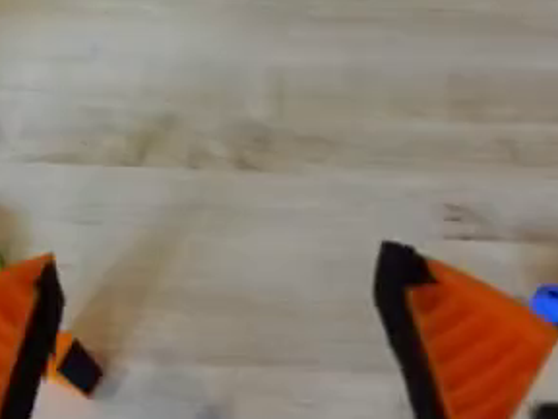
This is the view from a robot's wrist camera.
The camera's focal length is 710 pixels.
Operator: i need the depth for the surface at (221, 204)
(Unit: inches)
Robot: Maybe 19.2 in.
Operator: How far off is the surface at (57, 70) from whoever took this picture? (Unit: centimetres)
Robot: It's 52.8 cm away.
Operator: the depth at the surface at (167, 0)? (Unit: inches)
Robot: About 22.1 in.
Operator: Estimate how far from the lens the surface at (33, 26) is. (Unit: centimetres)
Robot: 54.5 cm from the camera.
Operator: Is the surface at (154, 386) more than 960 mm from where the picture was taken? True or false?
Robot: False.
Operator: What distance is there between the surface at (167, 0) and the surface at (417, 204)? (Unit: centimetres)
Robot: roughly 25.2 cm
